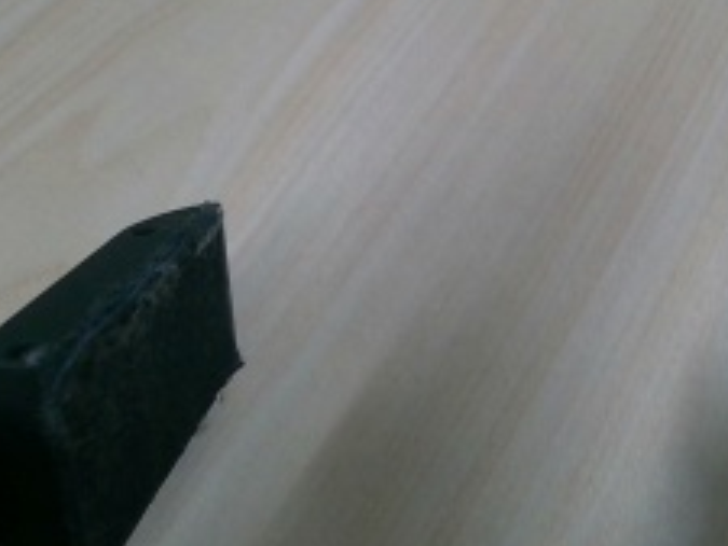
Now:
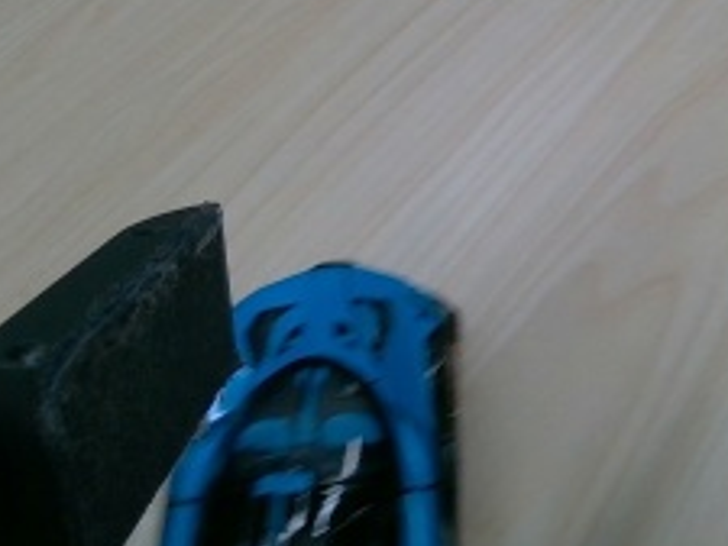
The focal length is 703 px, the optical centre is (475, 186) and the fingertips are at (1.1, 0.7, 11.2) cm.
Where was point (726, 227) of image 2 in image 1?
[161, 192]
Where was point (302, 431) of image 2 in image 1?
out of view
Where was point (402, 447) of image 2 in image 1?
out of view
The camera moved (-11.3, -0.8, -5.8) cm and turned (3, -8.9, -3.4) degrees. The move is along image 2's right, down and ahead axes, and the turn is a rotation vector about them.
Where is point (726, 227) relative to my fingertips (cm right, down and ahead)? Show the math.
Match in image 1: (161, 192)
Lens distortion: small
Corrected for the turn = (161, 192) rotated by (-3, 8.9, 3.4) degrees = (283, 213)
Shift in x = 283 - 726 = -443 px
Pixels from centre = 283 - 475 = -192 px
Depth = (focal length * move right - pixels from centre * move ahead) / shift = (703 * (-11.3) - (-192) * (-5.8)) / (-443) = (-7943.9 - 1113.6) / (-443) = -9057.5 / (-443) = 20.4 cm
Right of the camera = (x - centre x) * depth / focal length = (726 - 475) * 20.4 / 703 = 7.3 cm
Down from the camera = (y - centre y) * depth / focal length = (227 - 186) * 20.4 / 703 = 1.2 cm
Offset = (right, down, depth) - fingertips = (7.3, 1.2, 20.4) - (1.1, 0.7, 11.2) = (6.2, 0.5, 9.2) cm
Between the fingers? no
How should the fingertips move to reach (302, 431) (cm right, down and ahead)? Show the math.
Match in image 1: out of view, so can't triangulate
Depth ~ 15.3 cm
Right of the camera = (x - centre x) * depth / focal length = (302 - 475) * 15.3 / 703 = -3.8 cm
Down from the camera = (y - centre y) * depth / focal length = (431 - 186) * 15.3 / 703 = 5.3 cm
Offset = (right, down, depth) - fingertips = (-3.8, 5.3, 15.3) - (1.1, 0.7, 11.2) = (-4.9, 4.6, 4.1) cm
Between the fingers? no
